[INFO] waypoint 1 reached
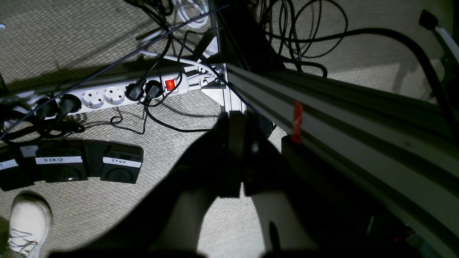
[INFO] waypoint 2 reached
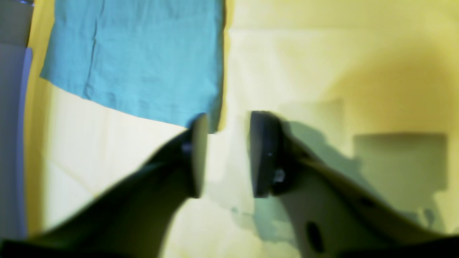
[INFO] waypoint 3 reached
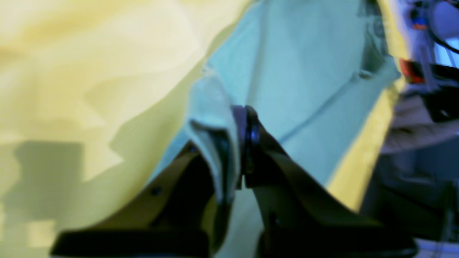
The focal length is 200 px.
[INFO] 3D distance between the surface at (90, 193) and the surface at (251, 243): 0.144 meters
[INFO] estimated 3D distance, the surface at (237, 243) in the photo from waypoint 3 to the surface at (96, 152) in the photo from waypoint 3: 0.140 meters
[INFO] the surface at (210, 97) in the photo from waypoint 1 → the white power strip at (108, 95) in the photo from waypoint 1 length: 0.248 meters
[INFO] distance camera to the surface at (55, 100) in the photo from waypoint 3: 0.115 meters
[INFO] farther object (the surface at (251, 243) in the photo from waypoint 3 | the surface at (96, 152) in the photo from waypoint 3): the surface at (251, 243) in the photo from waypoint 3
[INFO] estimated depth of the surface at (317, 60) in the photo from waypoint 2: 0.137 meters
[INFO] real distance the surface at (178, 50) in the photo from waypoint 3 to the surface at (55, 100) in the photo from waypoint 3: 0.090 meters
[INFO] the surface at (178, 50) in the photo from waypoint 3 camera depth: 0.161 meters
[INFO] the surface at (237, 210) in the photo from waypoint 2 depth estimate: 0.176 meters
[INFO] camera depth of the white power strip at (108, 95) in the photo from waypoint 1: 0.430 meters
